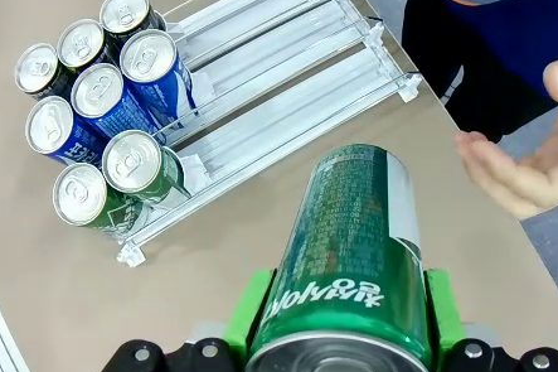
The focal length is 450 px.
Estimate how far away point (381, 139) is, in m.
0.511
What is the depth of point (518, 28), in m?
0.543
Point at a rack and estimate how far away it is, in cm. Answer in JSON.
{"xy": [285, 54], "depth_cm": 51.6}
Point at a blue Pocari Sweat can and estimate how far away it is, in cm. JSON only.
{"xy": [156, 75], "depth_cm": 35.8}
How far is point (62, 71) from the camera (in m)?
0.375
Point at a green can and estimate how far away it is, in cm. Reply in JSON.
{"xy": [341, 351], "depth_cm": 9.7}
